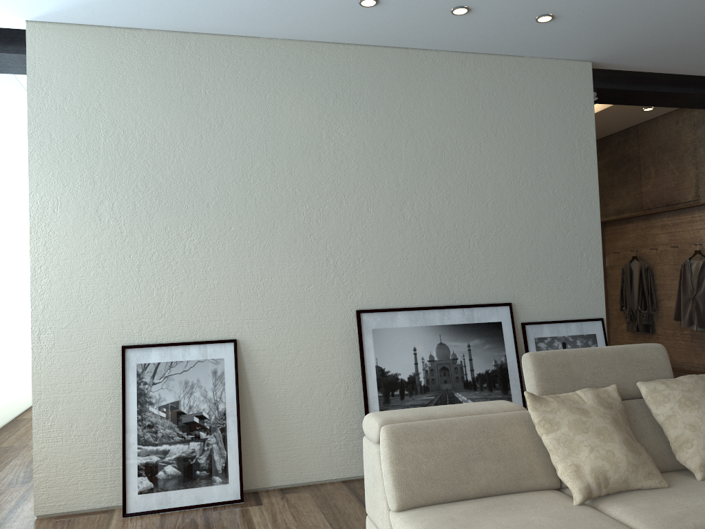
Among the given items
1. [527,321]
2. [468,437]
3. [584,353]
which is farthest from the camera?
[527,321]

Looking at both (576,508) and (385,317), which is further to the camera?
(385,317)

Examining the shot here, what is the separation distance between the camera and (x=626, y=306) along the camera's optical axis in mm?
7105

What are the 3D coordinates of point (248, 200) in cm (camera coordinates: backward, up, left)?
(-403, 43, 68)

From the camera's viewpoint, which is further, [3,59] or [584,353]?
[3,59]

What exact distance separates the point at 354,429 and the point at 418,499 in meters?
1.71

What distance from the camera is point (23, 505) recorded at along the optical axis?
3841 millimetres

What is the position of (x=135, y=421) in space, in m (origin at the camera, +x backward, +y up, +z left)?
(-3.69, -0.95, 1.31)

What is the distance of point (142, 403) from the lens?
3725 mm

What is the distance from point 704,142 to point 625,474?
4.61 m

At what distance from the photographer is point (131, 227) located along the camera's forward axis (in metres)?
3.83

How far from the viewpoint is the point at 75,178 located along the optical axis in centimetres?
376

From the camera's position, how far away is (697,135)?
19.8ft

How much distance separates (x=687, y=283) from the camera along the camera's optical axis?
6.18 meters

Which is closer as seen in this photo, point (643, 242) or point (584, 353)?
point (584, 353)

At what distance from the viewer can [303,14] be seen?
380cm

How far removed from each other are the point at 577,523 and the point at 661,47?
12.4 feet

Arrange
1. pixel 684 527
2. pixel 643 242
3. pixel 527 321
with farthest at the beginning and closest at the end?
pixel 643 242, pixel 527 321, pixel 684 527

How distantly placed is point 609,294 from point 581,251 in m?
3.16

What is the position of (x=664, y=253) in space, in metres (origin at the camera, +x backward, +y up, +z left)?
(-6.62, 0.12, -3.38)

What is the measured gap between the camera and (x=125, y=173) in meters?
3.84

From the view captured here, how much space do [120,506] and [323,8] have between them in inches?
129

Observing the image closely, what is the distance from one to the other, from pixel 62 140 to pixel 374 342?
2360 mm
